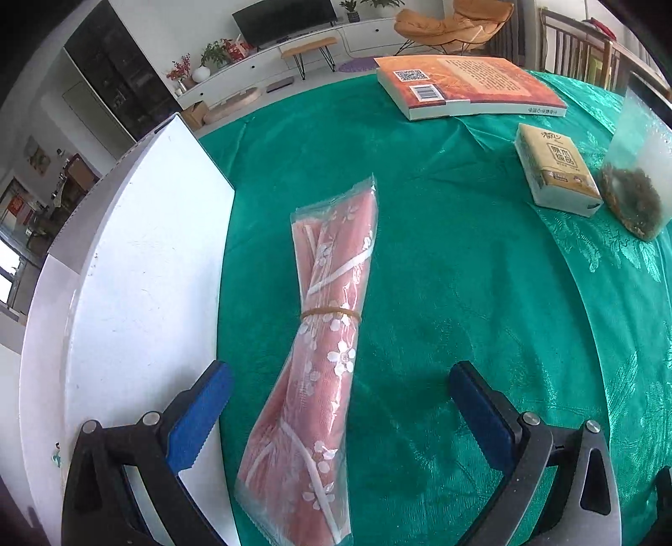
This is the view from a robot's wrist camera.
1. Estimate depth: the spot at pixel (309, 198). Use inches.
About 7.4 in
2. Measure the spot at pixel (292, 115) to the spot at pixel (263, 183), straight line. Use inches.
About 5.2 in
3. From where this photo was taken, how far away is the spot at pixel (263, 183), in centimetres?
About 21.5 cm
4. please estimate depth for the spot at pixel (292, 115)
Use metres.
About 0.268 m
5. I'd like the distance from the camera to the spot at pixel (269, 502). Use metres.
About 0.085 m
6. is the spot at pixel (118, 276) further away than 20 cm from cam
No
